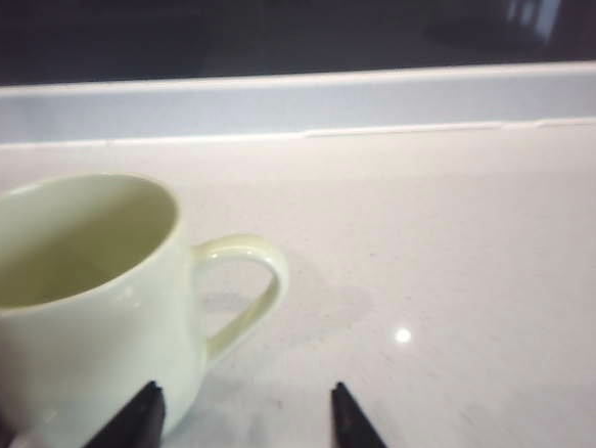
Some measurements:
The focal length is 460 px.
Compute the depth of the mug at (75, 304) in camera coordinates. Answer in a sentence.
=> Along the camera's viewing axis, the mug at (75, 304) is 128 millimetres out.
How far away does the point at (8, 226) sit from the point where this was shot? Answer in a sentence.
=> The depth at the point at (8, 226) is 181 millimetres.
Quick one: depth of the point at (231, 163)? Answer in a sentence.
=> The z-distance from the camera to the point at (231, 163) is 416 millimetres.
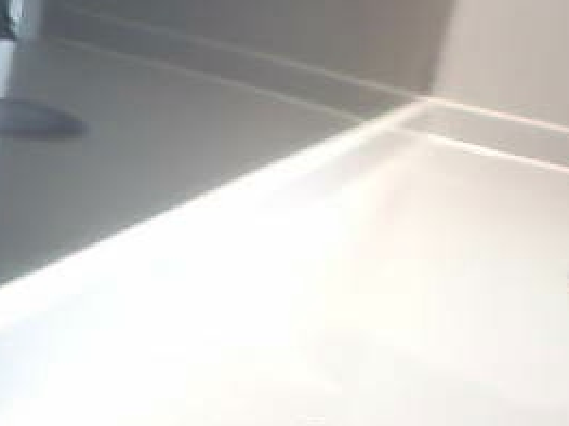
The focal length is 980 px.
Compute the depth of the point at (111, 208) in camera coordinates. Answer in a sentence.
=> Along the camera's viewing axis, the point at (111, 208) is 492 millimetres out.
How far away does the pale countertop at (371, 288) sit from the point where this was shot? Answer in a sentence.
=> The depth at the pale countertop at (371, 288) is 664 millimetres.
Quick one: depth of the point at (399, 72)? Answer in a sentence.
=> The z-distance from the camera to the point at (399, 72) is 1081 millimetres.
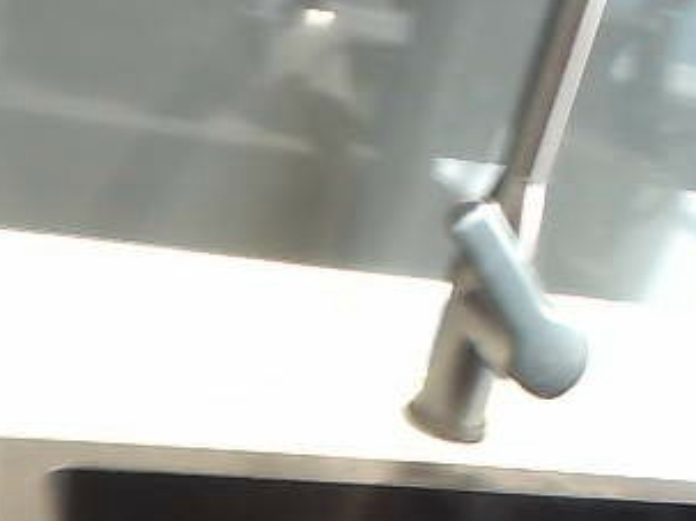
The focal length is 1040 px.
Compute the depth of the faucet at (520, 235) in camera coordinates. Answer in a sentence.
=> Along the camera's viewing axis, the faucet at (520, 235) is 527 millimetres out.
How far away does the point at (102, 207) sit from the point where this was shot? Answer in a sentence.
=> The depth at the point at (102, 207) is 563 millimetres.
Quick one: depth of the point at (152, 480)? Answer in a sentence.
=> The z-distance from the camera to the point at (152, 480) is 436 millimetres.
